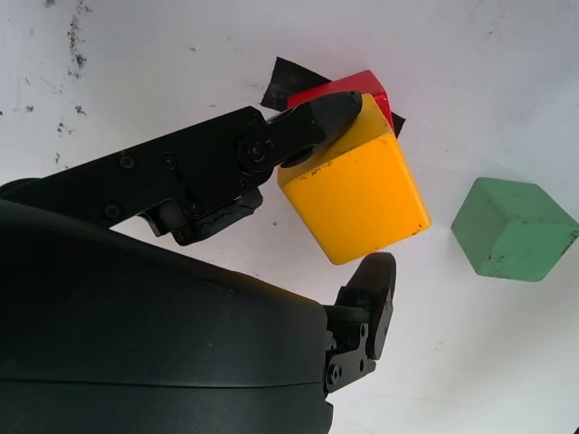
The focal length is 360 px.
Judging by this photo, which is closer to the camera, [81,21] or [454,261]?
[81,21]

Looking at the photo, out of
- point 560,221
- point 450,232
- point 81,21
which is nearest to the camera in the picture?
point 81,21

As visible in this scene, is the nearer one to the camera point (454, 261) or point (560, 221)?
point (560, 221)

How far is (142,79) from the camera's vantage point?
0.664 ft

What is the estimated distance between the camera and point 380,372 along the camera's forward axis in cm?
37.8

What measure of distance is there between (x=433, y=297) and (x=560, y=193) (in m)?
0.128

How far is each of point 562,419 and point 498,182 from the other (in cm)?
40.3

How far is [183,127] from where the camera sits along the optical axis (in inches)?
8.61

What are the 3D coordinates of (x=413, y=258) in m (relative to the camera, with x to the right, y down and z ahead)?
(0.095, 0.033, 0.288)

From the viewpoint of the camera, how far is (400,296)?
31.2cm

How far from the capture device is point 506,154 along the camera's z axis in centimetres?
23.6

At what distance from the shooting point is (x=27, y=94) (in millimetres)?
207

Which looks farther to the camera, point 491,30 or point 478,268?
point 478,268

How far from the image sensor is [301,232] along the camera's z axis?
0.268 m

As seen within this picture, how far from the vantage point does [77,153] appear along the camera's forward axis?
0.749 ft

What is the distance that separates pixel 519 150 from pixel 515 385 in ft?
1.016

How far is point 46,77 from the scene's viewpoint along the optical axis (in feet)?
0.662

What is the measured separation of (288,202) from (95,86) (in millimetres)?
137

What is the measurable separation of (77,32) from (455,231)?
0.888 feet

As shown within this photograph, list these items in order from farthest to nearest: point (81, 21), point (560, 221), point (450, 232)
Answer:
point (450, 232), point (560, 221), point (81, 21)

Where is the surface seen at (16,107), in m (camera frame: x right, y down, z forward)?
(-0.168, -0.066, 0.211)

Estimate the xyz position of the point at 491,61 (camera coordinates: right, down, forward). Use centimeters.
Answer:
(11.2, -9.0, 20.2)

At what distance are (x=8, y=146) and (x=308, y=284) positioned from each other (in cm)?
23.1
